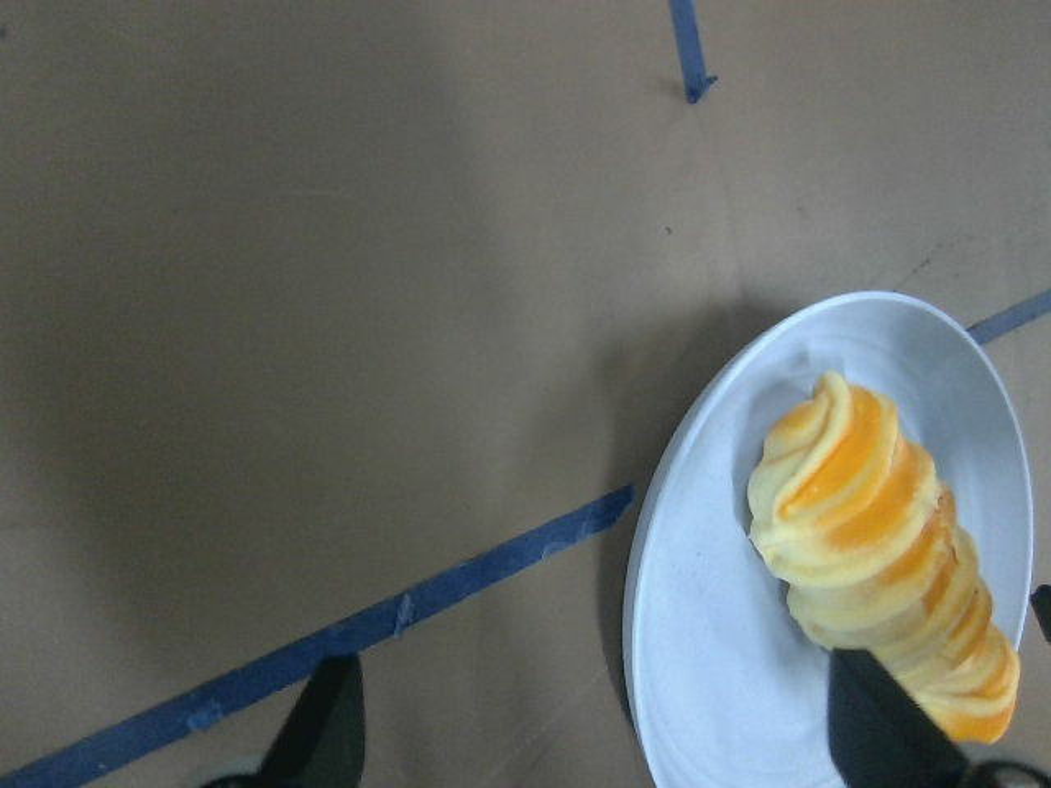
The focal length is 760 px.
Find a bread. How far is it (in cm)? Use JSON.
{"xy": [856, 524], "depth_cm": 22.5}
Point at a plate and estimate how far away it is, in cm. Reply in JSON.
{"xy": [728, 682], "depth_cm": 25.7}
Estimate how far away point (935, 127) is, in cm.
30.4
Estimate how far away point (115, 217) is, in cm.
16.5
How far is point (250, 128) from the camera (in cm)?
17.7
